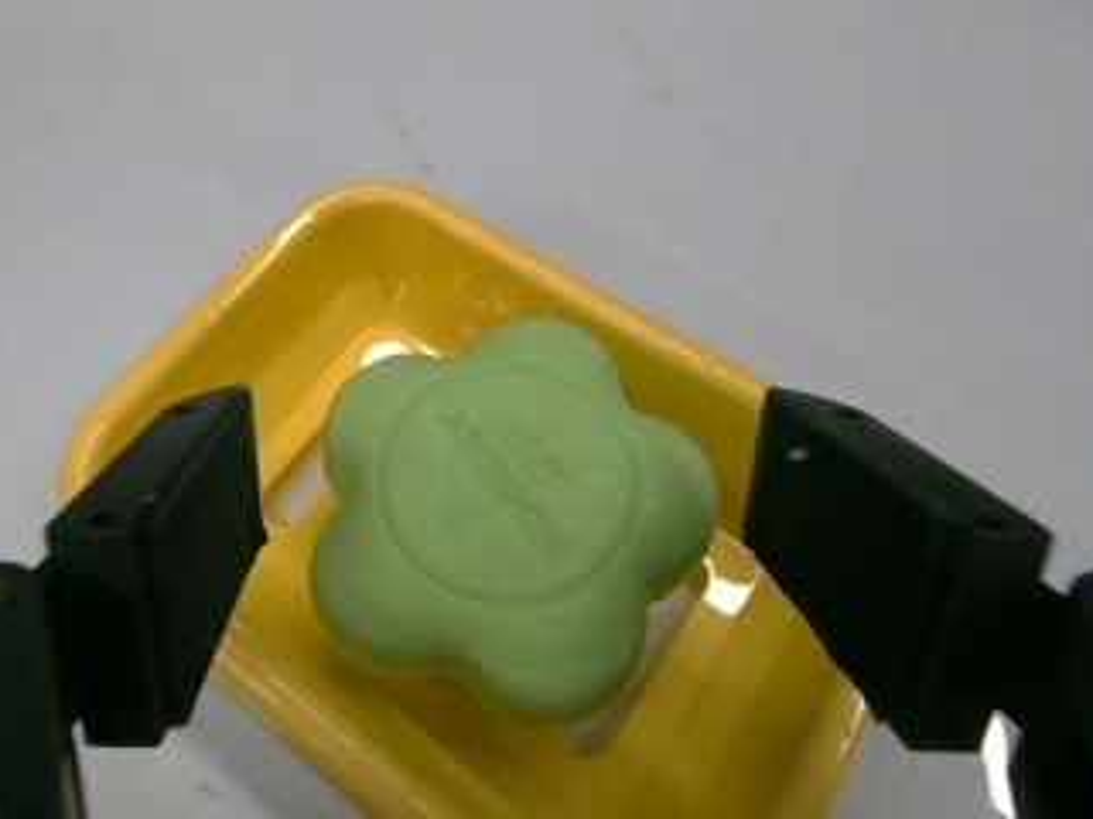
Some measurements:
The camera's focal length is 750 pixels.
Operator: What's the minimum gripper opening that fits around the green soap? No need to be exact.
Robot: 58mm.
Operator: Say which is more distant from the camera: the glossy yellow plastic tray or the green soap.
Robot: The glossy yellow plastic tray.
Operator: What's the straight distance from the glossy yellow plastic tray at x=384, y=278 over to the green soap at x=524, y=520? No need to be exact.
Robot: 74mm.
